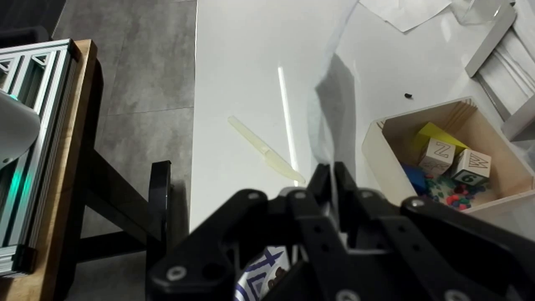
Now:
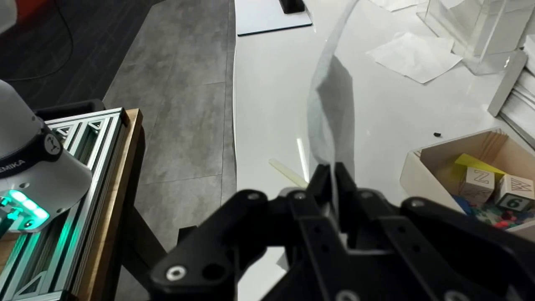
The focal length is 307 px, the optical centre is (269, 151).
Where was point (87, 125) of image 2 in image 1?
[31, 59]
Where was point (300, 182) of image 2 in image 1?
[260, 146]
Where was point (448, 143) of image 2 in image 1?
[414, 113]
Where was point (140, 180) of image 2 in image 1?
[110, 110]
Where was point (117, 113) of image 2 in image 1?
[64, 45]
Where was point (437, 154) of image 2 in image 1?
[402, 124]
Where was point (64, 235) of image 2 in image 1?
[14, 187]
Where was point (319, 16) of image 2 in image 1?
out of view
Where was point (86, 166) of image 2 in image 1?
[32, 110]
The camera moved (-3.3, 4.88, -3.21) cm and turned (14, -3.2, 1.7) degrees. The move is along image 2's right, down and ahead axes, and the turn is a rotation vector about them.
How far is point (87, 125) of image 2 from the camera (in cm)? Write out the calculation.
Match in image 1: (31, 59)
Lens distortion: small
With the camera's turn undone = (31, 59) rotated by (-14, 3.2, -1.7) degrees = (64, 145)
Shift in x = 64 - 87 = -23 px
Pixels from centre = 64 - 269 = -205 px
Depth = (focal length · move right - pixels from centre · move ahead) / shift = (307 · (-3.3) - (-205) · (-3.21)) / (-23) = (-1013.1 - 658.05) / (-23) = -1671.15 / (-23) = 72.7 cm
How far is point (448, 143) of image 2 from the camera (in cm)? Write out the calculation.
Match in image 1: (414, 113)
Lens distortion: small
With the camera's turn undone = (414, 113) rotated by (-14, 3.2, -1.7) degrees = (435, 184)
Shift in y = 184 - 143 = 41 px
Pixels from centre = 184 - 151 = 33 px
Depth = (focal length · move down - pixels from centre · move ahead) / shift = (307 · 4.88 - 33 · (-3.21)) / 41 = (1498.16 - (-105.93)) / 41 = 1604.09 / 41 = 39.1 cm
